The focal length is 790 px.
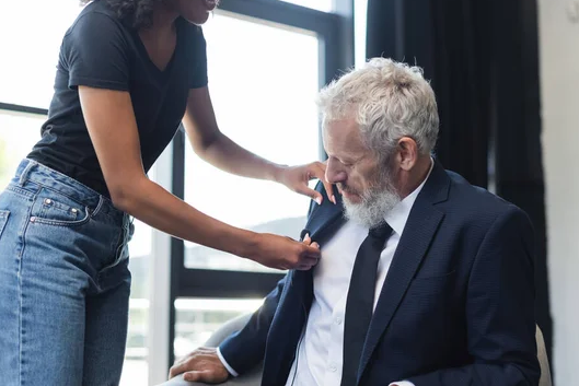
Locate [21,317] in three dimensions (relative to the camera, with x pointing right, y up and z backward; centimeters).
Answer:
(-47, -22, -139)

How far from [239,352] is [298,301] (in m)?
0.19

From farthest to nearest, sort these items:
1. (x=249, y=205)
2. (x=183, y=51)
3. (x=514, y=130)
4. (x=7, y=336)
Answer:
1. (x=514, y=130)
2. (x=249, y=205)
3. (x=183, y=51)
4. (x=7, y=336)

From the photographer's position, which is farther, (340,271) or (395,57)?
(395,57)

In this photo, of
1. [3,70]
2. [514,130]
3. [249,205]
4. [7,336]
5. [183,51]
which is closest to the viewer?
[7,336]

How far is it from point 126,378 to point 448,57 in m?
1.81

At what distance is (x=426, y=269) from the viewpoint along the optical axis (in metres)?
1.59

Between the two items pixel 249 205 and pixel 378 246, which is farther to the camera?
pixel 249 205

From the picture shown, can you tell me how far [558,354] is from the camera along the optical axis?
367cm

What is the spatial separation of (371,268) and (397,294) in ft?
0.38

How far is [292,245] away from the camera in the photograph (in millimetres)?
1603

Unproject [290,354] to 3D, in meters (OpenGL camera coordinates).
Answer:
(0.00, -0.37, -1.79)

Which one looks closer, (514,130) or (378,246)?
(378,246)

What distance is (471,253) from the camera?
157 cm

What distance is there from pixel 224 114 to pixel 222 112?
0.01m

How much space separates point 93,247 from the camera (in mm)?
1479

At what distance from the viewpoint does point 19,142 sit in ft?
8.46

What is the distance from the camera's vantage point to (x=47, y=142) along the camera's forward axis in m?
1.50

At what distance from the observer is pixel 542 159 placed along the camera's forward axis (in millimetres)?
3781

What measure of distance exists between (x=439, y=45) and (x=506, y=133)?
59 centimetres

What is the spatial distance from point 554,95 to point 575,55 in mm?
208

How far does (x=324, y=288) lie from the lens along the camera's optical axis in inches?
70.3

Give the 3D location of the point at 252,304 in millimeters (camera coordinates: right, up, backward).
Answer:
(-143, -429, -3023)
